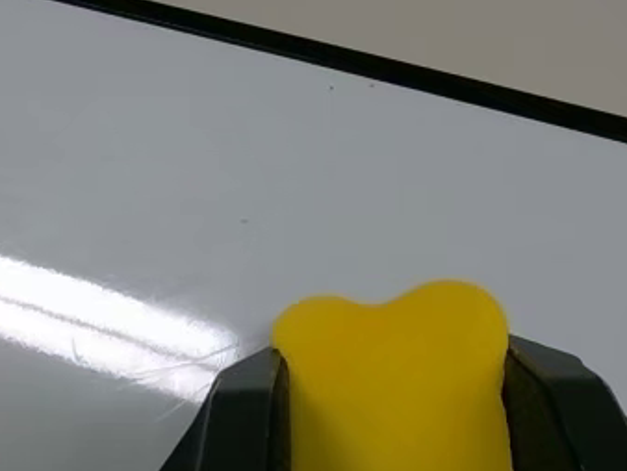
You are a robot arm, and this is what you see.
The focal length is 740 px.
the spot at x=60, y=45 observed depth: 14.1 cm
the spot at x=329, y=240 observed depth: 12.3 cm
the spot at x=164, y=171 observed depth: 13.0 cm
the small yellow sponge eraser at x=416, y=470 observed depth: 8.6 cm
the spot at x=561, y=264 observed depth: 11.5 cm
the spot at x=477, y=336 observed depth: 9.4 cm
